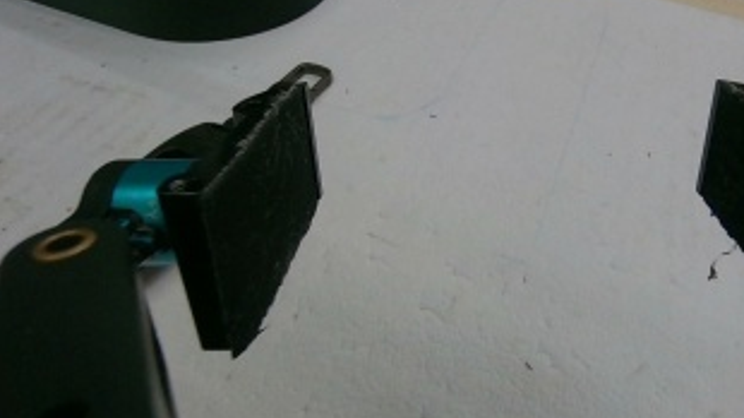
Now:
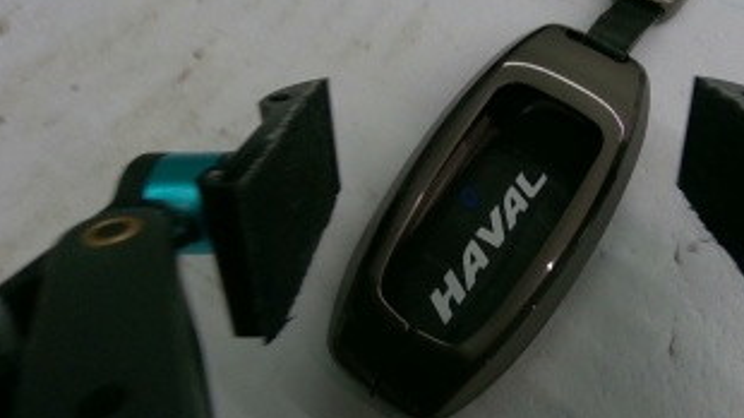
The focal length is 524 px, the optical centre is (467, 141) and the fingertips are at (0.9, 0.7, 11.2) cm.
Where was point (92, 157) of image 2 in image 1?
out of view
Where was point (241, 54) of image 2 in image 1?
[28, 158]
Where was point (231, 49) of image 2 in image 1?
[22, 156]
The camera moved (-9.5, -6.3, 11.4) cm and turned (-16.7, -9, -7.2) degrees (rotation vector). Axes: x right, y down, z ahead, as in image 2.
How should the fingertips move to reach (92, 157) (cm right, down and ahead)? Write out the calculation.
Same point in image 1: out of view, so can't triangulate
Estimated depth ≈ 12.2 cm
Right of the camera = (x − centre x) × depth / focal length = (92 − 467) × 12.2 / 524 = -8.7 cm
Down from the camera = (y − centre y) × depth / focal length = (157 − 141) × 12.2 / 524 = 0.4 cm
From the fingertips = (right, down, depth) − fingertips = (-8.7, 0.4, 12.2) − (0.9, 0.7, 11.2) = (-9.6, -0.3, 1.0) cm
Between the fingers? no
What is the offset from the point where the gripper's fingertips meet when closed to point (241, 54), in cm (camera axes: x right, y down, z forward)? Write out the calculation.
Same point in image 1: (28, 158)
Lens distortion: small
Corrected for the turn = (28, 158) rotated by (16.7, 9, 7.2) degrees = (147, -39)
Shift in x = 147 − 241 = -94 px
Pixels from centre = 147 − 467 = -320 px
Depth = (focal length × move right − pixels from centre × move ahead) / shift = (524 × (-9.5) − (-320) × 11.4) / (-94) = (-4978 − (-3648)) / (-94) = -1330 / (-94) = 14.1 cm
Right of the camera = (x − centre x) × depth / focal length = (241 − 467) × 14.1 / 524 = -6.1 cm
Down from the camera = (y − centre y) × depth / focal length = (54 − 141) × 14.1 / 524 = -2.3 cm
From the fingertips = (right, down, depth) − fingertips = (-6.1, -2.3, 14.1) − (0.9, 0.7, 11.2) = (-7.0, -3.0, 2.9) cm
Between the fingers? no
